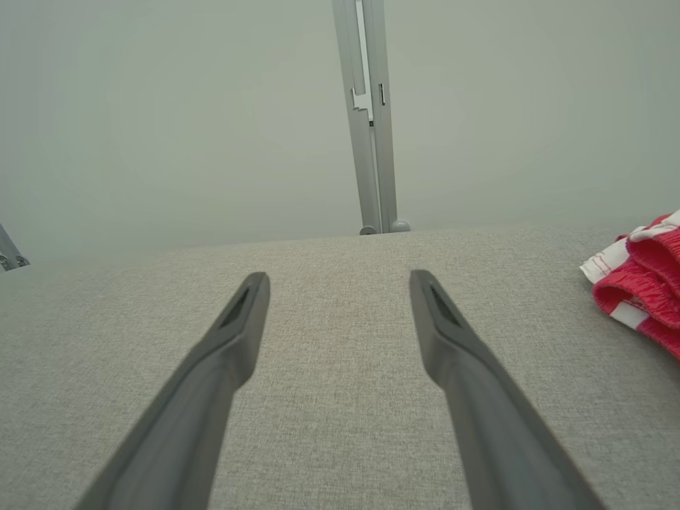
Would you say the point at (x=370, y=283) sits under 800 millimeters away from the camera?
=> Yep.
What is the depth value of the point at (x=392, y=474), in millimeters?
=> 185 millimeters.
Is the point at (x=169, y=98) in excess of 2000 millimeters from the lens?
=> Nope.
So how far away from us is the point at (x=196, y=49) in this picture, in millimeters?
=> 611 millimeters.
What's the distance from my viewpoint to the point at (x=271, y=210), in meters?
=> 0.758 meters.
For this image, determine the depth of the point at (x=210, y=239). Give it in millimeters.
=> 825 millimeters.
